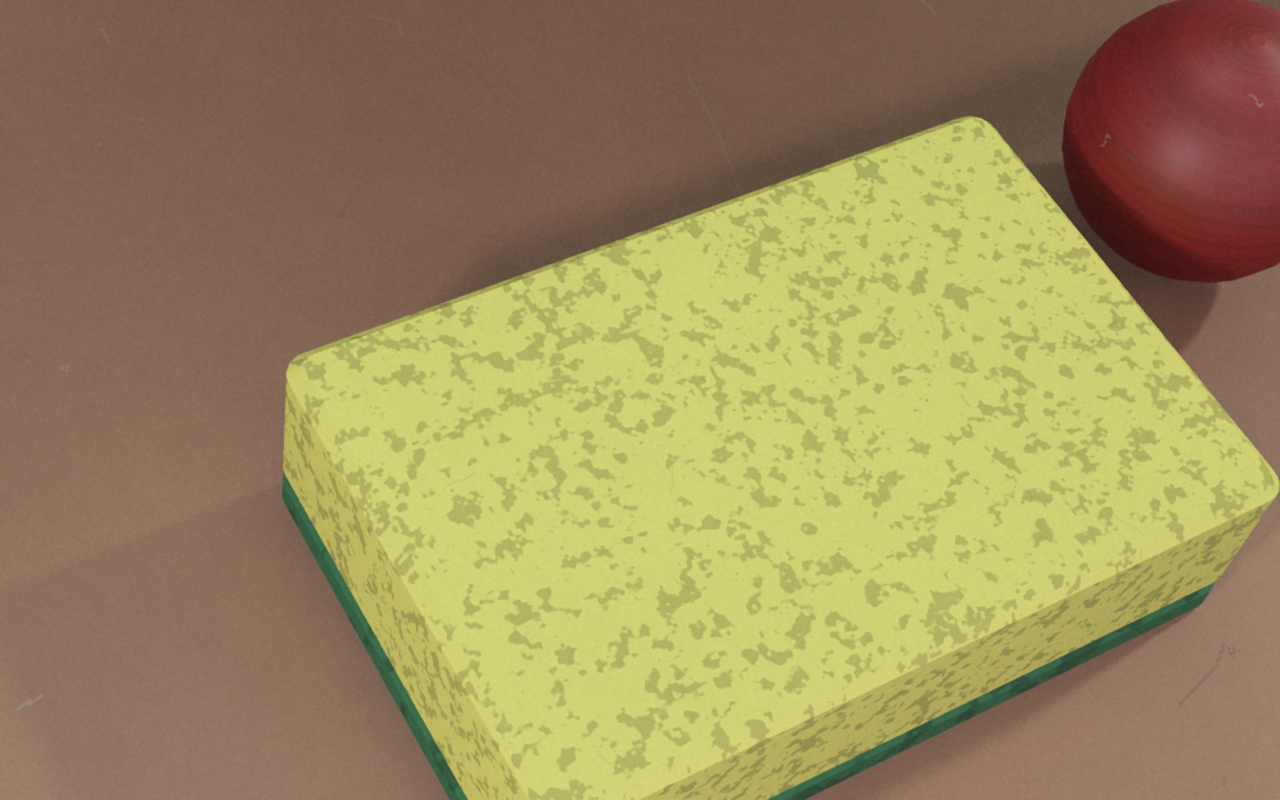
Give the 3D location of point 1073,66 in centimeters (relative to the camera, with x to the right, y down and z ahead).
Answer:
(7.2, -5.6, 37.8)

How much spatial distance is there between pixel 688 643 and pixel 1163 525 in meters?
0.065

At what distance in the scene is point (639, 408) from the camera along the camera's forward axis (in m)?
0.286

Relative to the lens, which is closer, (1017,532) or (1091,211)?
(1017,532)

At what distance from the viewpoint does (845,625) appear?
0.894 ft

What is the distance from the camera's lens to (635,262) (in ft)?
0.984

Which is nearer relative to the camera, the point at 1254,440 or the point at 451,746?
the point at 451,746

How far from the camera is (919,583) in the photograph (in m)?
0.277

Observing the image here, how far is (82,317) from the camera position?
0.319 meters

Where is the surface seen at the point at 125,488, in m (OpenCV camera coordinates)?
(-0.069, 0.012, 0.304)

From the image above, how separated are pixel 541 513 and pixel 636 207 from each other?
0.275 ft

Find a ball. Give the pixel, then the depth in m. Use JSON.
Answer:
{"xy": [1182, 140], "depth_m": 0.323}

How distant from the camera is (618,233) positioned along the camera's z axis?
13.49 inches

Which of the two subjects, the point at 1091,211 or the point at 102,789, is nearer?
the point at 102,789

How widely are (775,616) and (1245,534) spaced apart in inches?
2.81

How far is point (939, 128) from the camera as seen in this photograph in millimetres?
323

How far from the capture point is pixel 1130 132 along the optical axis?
327 mm

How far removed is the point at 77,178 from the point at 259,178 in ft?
0.086
